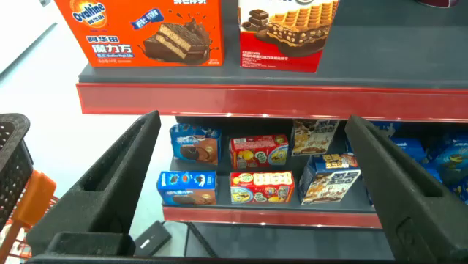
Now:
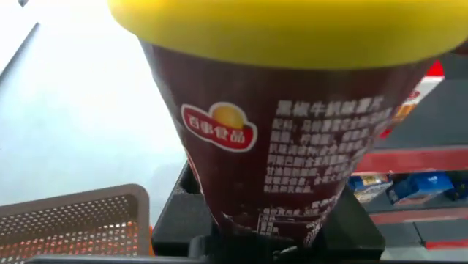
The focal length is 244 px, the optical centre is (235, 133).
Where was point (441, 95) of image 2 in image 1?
[442, 26]
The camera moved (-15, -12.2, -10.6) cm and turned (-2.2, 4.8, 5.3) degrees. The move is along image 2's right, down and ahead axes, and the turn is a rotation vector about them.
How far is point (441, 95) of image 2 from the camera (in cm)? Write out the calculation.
Same point in image 1: (442, 26)
Lens distortion: small
Without the rotation = (442, 26) rotated by (2.2, -4.8, -5.3) degrees = (402, 5)
Disparity in y = 5 − 95 = -90 px
Pixels from centre = 5 − 133 = -128 px
Depth = (focal length × move down − pixels from centre × move ahead) / disparity = (244 × (-12.2) − (-128) × (-10.6)) / (-90) = (-2976.8 − 1356.8) / (-90) = -4333.6 / (-90) = 48.2 cm
